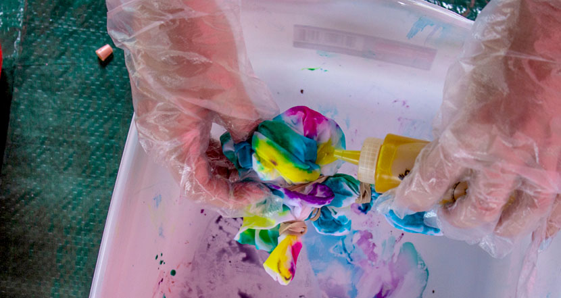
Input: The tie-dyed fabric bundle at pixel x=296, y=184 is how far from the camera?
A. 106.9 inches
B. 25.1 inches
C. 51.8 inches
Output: B
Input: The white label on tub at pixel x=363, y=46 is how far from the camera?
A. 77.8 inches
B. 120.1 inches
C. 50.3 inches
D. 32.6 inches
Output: D
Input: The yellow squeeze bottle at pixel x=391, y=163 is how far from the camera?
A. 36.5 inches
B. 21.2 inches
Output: B
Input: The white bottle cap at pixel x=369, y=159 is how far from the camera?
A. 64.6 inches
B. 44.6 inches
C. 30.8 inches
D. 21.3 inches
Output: D
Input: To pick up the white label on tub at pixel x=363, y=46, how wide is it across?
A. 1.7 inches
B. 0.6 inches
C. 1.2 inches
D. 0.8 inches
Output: C
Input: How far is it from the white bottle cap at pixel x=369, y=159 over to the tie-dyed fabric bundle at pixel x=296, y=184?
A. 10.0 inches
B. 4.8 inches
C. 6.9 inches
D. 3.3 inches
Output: B
